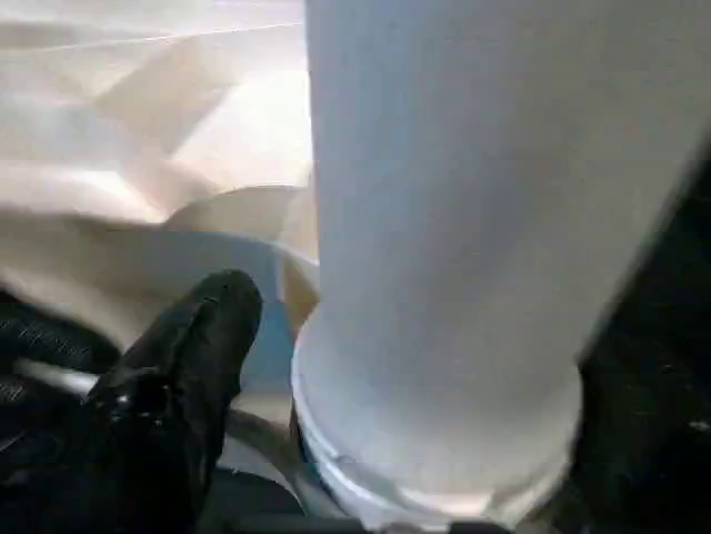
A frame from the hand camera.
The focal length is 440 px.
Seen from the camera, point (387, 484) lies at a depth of 8.4 centimeters.
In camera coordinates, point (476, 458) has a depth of 8.2 centimeters.
